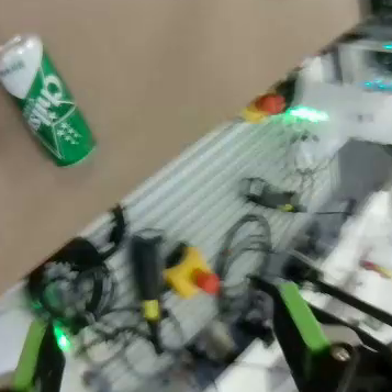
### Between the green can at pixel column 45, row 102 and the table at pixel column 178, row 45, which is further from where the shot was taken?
the table

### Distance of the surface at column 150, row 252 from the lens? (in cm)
approx. 71.0 cm

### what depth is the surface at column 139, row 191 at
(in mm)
approx. 688 mm

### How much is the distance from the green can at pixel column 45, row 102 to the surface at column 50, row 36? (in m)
approx. 0.083 m

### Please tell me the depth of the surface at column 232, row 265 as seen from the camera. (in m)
approx. 0.948 m

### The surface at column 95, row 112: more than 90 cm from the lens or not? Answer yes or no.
no

